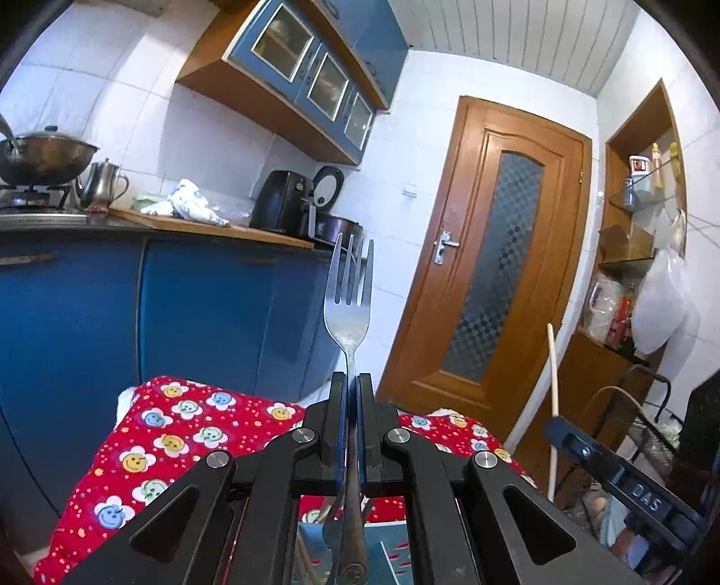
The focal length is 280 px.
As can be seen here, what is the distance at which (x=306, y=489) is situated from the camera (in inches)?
2.59

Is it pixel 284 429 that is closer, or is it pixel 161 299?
pixel 284 429

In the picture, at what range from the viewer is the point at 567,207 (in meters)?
1.104

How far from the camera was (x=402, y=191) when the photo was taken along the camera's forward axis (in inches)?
56.78

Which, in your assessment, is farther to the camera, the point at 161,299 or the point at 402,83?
the point at 402,83

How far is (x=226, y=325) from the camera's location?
71.7cm

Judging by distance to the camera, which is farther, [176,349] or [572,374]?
[572,374]

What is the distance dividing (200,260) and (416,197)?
1211 millimetres

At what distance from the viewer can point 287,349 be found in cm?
108.5

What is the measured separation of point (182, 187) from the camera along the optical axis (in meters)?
0.567

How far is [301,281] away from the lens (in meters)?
1.016

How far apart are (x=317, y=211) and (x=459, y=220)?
0.740 meters

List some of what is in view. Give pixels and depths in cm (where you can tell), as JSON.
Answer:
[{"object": "blue kitchen counter", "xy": [135, 315], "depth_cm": 43.9}, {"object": "wooden door", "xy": [486, 279], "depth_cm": 132.3}, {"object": "red flowered cloth", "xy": [171, 437], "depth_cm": 24.1}, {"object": "chopstick", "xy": [553, 374]}, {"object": "wok", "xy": [43, 155]}, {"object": "light blue utensil holder", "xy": [387, 554]}]

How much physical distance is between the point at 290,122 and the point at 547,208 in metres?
1.354

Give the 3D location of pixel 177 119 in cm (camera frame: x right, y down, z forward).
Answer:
(-66.0, -70.4, 69.9)

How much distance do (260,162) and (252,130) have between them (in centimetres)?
18.2

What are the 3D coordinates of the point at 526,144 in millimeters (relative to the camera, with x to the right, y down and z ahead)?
(964, -917, 1133)

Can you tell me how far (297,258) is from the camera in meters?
0.933
